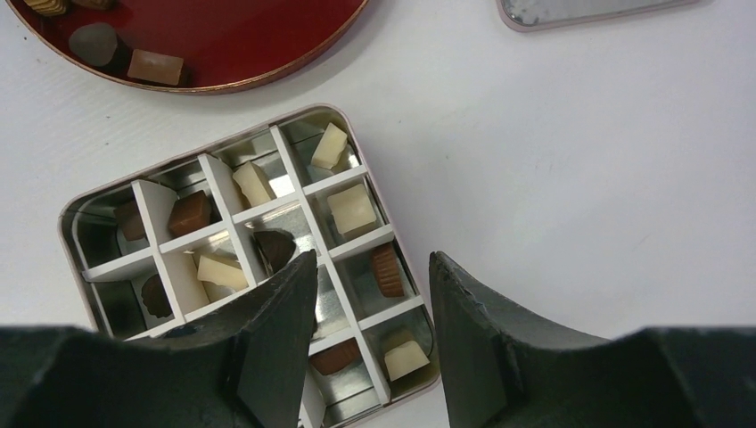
Are you pointing at the divided tin box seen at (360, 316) closely enough that the miss is under 0.045 m? No.
Give me the side offset to the chocolate seen at (127, 216), measured from the fingertips. Left: 0.161 m.
